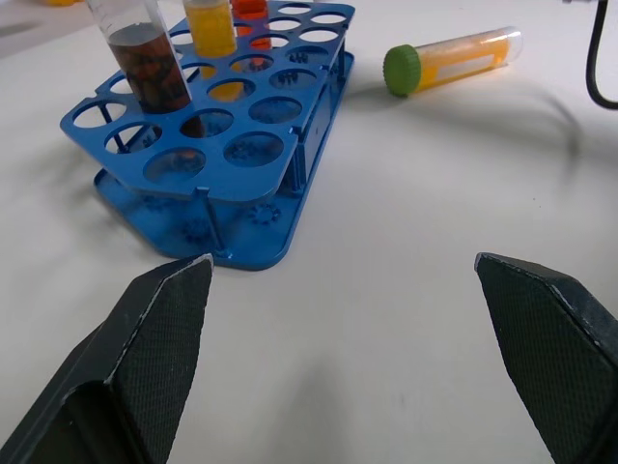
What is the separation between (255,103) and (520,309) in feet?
0.57

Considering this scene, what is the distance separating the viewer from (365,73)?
1.060 ft

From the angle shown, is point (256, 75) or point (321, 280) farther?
point (256, 75)

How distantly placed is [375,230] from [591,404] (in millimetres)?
146

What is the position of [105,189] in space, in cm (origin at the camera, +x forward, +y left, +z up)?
(23.2, 12.4, 2.6)

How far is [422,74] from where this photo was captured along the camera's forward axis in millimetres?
284

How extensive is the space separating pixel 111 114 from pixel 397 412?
22.8 cm

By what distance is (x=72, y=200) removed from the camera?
23.0cm

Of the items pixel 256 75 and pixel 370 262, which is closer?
pixel 370 262

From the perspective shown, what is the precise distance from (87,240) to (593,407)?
224 millimetres

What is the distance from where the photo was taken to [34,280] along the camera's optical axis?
7.44 inches

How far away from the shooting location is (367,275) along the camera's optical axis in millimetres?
183

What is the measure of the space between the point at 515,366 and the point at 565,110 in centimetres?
26.2

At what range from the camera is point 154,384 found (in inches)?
2.65

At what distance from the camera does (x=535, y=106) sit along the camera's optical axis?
0.916 ft

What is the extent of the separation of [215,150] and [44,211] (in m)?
0.12

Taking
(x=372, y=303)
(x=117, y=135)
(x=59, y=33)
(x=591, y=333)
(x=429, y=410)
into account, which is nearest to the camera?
(x=591, y=333)

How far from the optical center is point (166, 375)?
0.07m

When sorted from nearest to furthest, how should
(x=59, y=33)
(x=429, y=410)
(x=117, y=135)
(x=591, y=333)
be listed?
(x=591, y=333)
(x=429, y=410)
(x=117, y=135)
(x=59, y=33)

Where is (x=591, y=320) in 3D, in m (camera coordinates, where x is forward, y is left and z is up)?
(0.065, -0.049, -0.015)

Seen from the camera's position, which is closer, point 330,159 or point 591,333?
point 591,333

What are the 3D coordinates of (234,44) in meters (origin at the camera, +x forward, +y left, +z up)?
(0.258, 0.051, 0.128)

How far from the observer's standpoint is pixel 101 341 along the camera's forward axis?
2.44 inches
